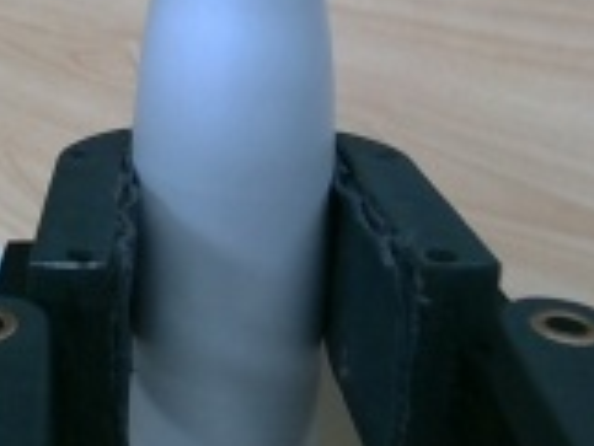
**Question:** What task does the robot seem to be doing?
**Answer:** Gripping a smooth, rounded object

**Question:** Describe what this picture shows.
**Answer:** A dark gripper holds a smooth, pale grey-white rounded object between its two jaws, above a light wood-grain surface.

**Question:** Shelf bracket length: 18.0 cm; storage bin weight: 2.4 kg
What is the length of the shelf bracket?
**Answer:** 18.0 cm

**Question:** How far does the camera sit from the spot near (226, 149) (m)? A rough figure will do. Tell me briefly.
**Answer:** Looks like 0.09 m.

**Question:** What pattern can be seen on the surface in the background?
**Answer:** It has a light brown wood-grain pattern.

